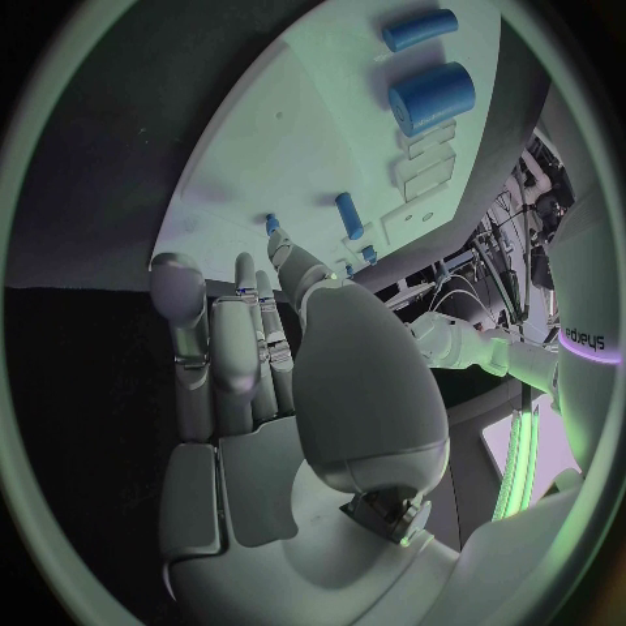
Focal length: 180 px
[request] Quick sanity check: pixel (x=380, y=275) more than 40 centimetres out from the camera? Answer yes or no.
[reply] Yes
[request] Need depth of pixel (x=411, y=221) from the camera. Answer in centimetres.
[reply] 24.8 centimetres
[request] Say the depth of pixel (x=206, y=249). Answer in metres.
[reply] 0.171 metres
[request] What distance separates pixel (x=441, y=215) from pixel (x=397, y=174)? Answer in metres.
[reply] 0.207 metres
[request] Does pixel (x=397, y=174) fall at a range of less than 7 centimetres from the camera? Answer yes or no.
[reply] No
